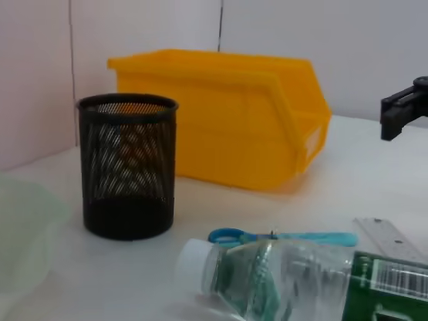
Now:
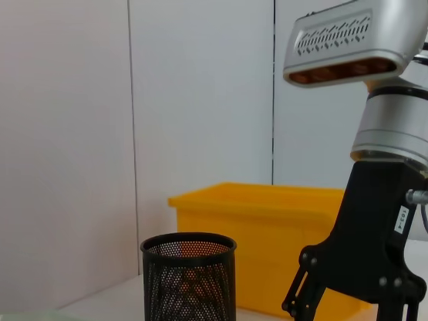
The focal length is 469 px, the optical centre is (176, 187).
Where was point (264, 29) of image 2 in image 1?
out of view
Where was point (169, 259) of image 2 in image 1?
[107, 117]
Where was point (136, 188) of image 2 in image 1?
[72, 49]
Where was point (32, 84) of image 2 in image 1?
out of view
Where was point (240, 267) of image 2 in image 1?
[182, 135]
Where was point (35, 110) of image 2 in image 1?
out of view
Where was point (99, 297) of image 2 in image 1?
[34, 165]
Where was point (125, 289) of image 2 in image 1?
[62, 158]
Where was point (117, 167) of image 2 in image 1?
[48, 22]
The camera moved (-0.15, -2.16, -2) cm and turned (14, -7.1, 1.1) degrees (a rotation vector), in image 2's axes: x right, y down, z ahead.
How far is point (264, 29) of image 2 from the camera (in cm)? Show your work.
Match in image 1: out of view, so can't triangulate
Estimated depth ≈ 87.8 cm
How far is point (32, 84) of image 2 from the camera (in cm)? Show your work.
Match in image 1: out of view, so can't triangulate
Estimated depth ≈ 48.4 cm
